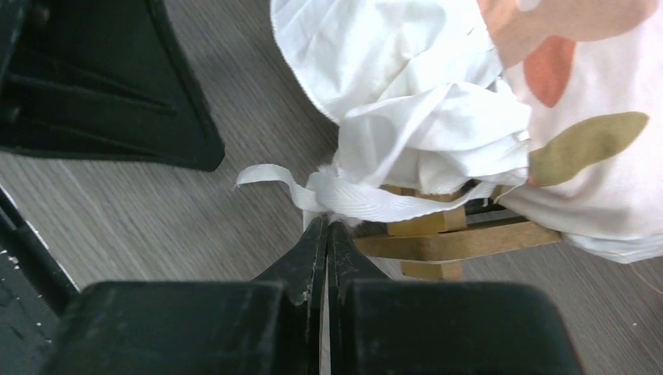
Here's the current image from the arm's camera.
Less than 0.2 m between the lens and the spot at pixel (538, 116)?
yes
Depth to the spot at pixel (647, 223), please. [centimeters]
Around 10.3 cm.
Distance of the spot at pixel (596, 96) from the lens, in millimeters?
98 mm or so.
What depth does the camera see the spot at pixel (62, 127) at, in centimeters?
About 10.7 cm from the camera.
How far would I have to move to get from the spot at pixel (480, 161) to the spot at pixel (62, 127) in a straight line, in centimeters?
About 13.1 cm, straight-line.
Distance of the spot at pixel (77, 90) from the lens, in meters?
Its depth is about 0.099 m.
